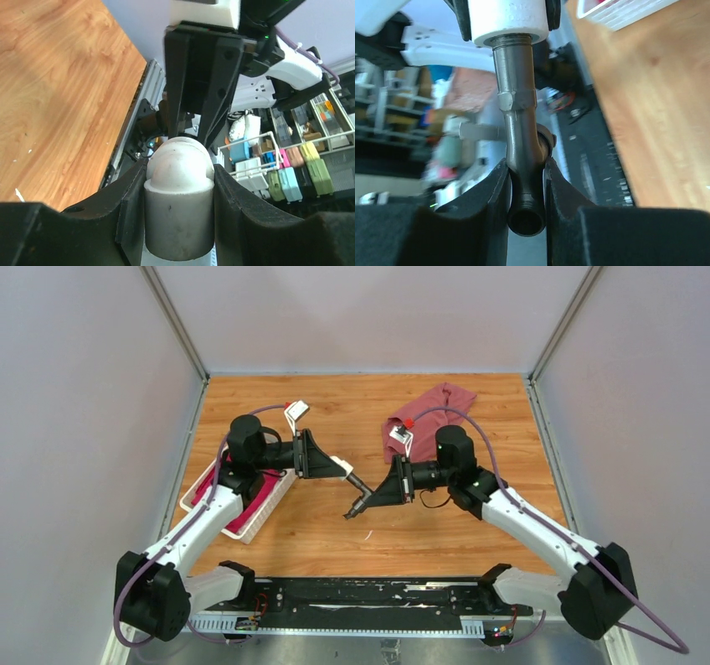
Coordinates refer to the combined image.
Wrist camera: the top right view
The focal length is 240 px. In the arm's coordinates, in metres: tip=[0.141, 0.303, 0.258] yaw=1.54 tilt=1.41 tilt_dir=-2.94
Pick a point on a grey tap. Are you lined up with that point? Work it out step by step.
Grey tap: pixel (521, 127)
Spot straight below the gripper: (704, 198)
Error right in the image: about 0.031 m (measured parallel to the ground, though from here the point appears left of the landing spot)
Error up in the image: about 0.005 m
Image right, in the arm's axes = (cos(yaw), sin(yaw)) = (cos(1.54), sin(1.54)) = (0.031, 1.000)
Image up, in the arm's axes = (-sin(yaw), cos(yaw)) = (-1.000, 0.031)
Move = error right * image right + error up * image up = 0.031 * (0.031, 1.000) + 0.005 * (-1.000, 0.031) = (-0.004, 0.031) m
New position = tip + move = (0.141, 0.303) + (-0.004, 0.031) = (0.137, 0.334) m
Distance to move = sqrt((-0.004)^2 + 0.031^2) = 0.031 m
Lined up (within 0.02 m)? 0.031 >= 0.02, so no
